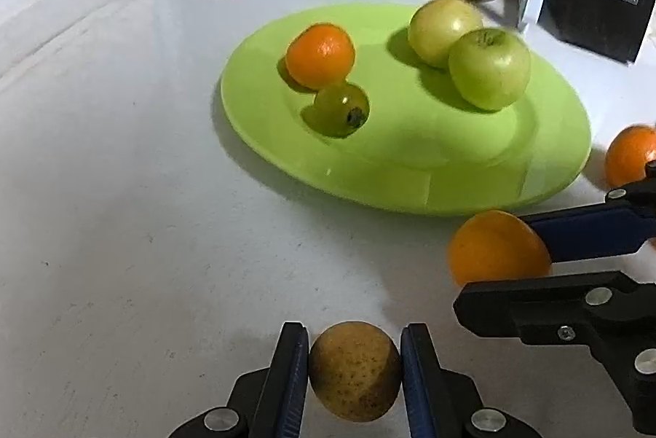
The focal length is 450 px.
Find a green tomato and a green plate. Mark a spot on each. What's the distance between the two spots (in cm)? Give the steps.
Green tomato: pixel (341, 110), depth ≈ 21.5 cm
Green plate: pixel (425, 153), depth ≈ 22.6 cm
Difference across the image ≈ 4.7 cm
Depth difference = 22.6 - 21.5 = 1.1 cm
Straight-line distance = √(difference across the image² + depth difference²) = √(4.7² + 1.1²) = 4.8 cm
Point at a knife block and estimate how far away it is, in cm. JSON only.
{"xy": [599, 5], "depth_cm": 32.8}
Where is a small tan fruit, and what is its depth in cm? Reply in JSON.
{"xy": [357, 370], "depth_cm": 10.9}
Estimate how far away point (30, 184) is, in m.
0.201
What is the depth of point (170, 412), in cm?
13.6
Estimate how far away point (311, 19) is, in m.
0.298
